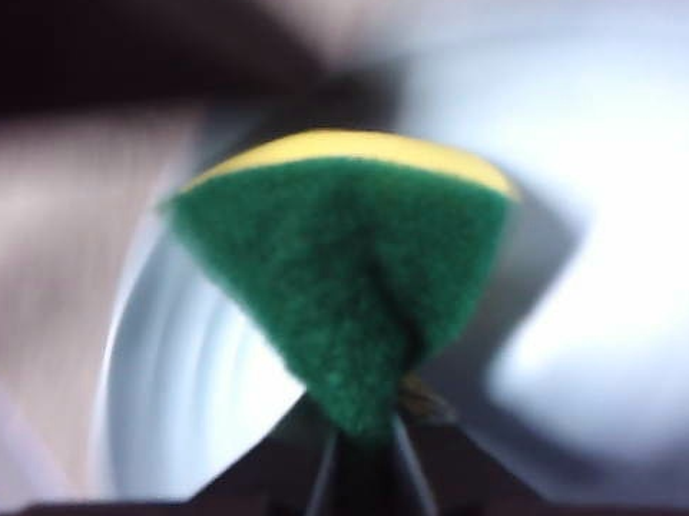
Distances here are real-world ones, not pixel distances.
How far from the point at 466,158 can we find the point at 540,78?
0.061 meters

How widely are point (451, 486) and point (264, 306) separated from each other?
0.149 ft

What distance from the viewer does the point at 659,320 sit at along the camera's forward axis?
7.16 inches

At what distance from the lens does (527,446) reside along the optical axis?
0.645 ft

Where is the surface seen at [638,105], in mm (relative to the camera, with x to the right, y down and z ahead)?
(84, -44, 183)

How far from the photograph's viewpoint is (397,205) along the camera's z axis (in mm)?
123

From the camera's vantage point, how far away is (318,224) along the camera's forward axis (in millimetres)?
116

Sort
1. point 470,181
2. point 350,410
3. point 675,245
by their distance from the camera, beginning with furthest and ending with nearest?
point 675,245 > point 470,181 > point 350,410

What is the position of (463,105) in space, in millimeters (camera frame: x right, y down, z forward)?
(37, -47, 199)

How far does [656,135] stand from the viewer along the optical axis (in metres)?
0.181

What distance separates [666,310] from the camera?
0.181m

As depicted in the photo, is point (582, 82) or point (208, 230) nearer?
point (208, 230)

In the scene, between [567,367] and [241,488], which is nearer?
[241,488]

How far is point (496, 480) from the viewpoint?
8.6cm

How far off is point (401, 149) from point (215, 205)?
0.137 ft

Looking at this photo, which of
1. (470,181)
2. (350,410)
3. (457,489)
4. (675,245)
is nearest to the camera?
(457,489)

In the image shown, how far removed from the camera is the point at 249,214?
0.395 feet

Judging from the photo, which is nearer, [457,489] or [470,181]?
[457,489]

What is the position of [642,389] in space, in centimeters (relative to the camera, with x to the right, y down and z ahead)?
(8.5, 3.8, 18.3)

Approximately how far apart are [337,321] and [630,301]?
4.48 inches

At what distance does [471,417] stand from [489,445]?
0.039ft

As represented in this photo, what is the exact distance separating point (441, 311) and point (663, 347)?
9.6 cm

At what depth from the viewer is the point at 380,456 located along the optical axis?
0.347ft
